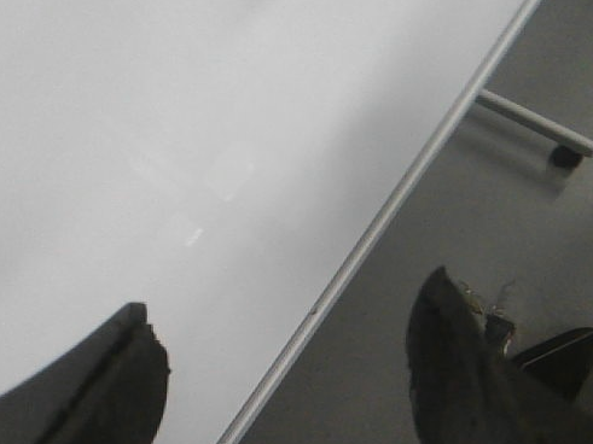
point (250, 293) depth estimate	42 cm
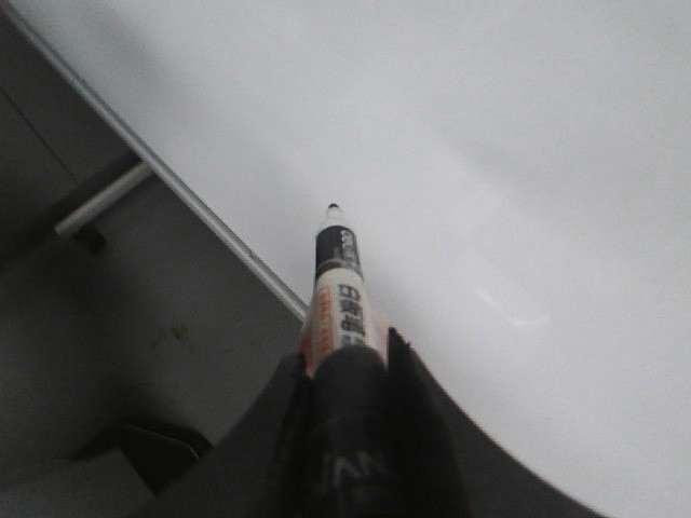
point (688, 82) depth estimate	25 cm
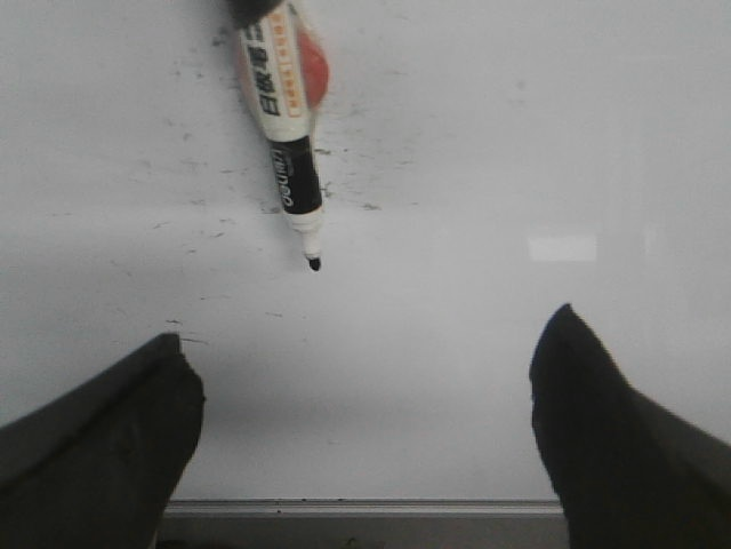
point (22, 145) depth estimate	21 cm
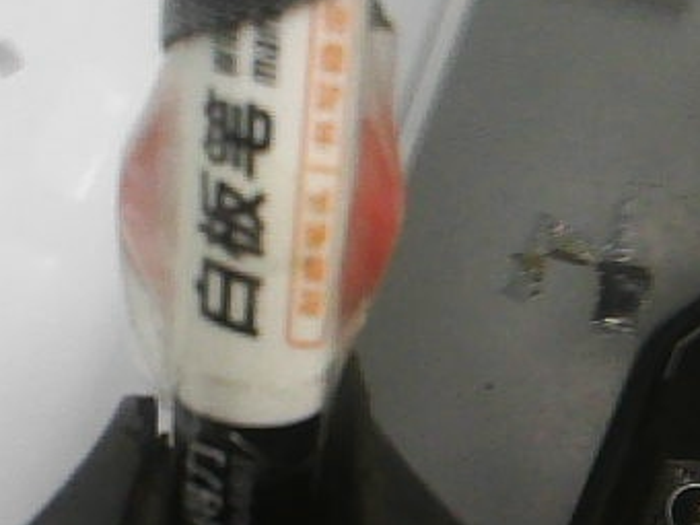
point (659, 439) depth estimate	95 cm
